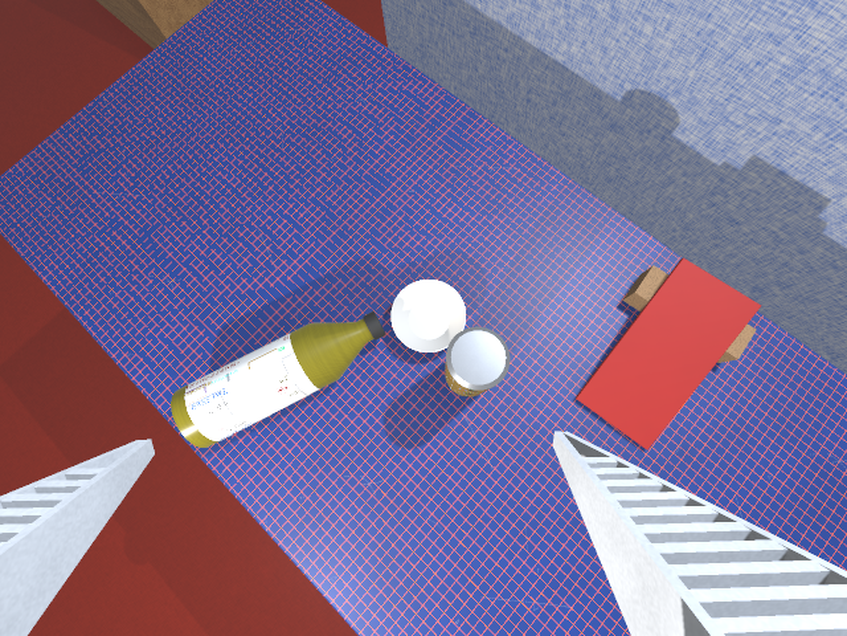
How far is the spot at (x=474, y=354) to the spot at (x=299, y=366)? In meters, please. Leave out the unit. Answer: 0.182
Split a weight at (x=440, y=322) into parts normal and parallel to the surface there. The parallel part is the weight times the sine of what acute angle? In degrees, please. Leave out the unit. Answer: 1
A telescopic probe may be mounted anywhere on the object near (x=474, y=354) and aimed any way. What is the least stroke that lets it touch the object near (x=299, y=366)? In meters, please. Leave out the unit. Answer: 0.073
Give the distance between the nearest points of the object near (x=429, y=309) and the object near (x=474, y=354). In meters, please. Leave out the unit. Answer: 0.008
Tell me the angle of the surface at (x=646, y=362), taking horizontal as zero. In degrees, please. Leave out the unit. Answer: 13
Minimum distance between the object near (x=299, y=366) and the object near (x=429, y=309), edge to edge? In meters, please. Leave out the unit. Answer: 0.010
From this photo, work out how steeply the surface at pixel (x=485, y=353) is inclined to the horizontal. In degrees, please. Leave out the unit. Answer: 0
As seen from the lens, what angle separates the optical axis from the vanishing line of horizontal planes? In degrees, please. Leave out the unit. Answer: 76
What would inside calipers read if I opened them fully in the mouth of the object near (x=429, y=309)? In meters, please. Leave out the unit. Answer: 0.082
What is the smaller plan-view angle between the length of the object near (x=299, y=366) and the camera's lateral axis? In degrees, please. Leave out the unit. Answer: 27
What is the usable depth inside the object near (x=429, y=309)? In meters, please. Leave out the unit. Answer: 0.021
